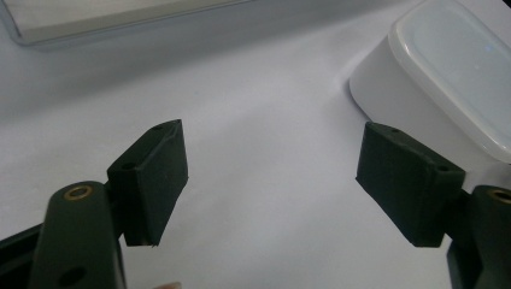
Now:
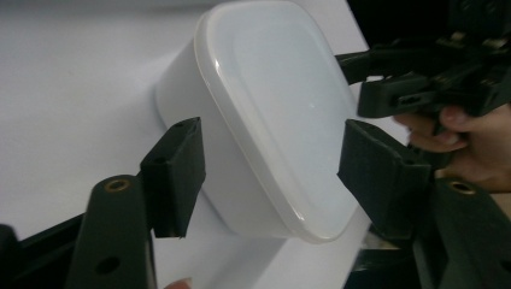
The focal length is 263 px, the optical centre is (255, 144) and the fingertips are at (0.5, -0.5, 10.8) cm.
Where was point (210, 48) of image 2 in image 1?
[400, 38]
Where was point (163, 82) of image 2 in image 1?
[355, 74]
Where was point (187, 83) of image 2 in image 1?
[381, 68]
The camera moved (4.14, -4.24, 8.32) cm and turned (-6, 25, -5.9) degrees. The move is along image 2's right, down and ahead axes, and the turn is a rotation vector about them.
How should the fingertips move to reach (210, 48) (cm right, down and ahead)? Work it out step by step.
In image 1: (400, 38)
Lens distortion: small
Without the rotation = (400, 38) rotated by (6, -25, 5.9) degrees = (286, 30)
Parallax in x = 286 − 210 = 76 px
Pixels from centre = 286 − 255 = 31 px
Depth = (focal length × move right − pixels from centre × move ahead) ÷ parallax = (263 × 4.14 − 31 × 8.32) ÷ 76 = (1088.82 − 257.92) ÷ 76 = 830.9 ÷ 76 = 10.9 cm
Right of the camera = (x − centre x) × depth ÷ focal length = (210 − 255) × 10.9 ÷ 263 = -1.9 cm
Down from the camera = (y − centre y) × depth ÷ focal length = (48 − 144) × 10.9 ÷ 263 = -4.0 cm
From the fingertips = (right, down, depth) − fingertips = (-1.9, -4.0, 10.9) − (0.5, -0.5, 10.8) = (-2.4, -3.5, 0.1) cm
Between the fingers? no
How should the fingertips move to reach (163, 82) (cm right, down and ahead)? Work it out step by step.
In image 1: (355, 74)
Lens distortion: small
Without the rotation = (355, 74) rotated by (6, -25, 5.9) degrees = (245, 54)
Parallax in x = 245 − 163 = 82 px
Pixels from centre = 245 − 255 = -10 px
Depth = (focal length × move right − pixels from centre × move ahead) ÷ parallax = (263 × 4.14 − (-10) × 8.32) ÷ 82 = (1088.82 − (-83.2)) ÷ 82 = 1172.02 ÷ 82 = 14.3 cm
Right of the camera = (x − centre x) × depth ÷ focal length = (163 − 255) × 14.3 ÷ 263 = -5.0 cm
Down from the camera = (y − centre y) × depth ÷ focal length = (82 − 144) × 14.3 ÷ 263 = -3.4 cm
From the fingertips = (right, down, depth) − fingertips = (-5.0, -3.4, 14.3) − (0.5, -0.5, 10.8) = (-5.5, -2.9, 3.5) cm
Between the fingers? no
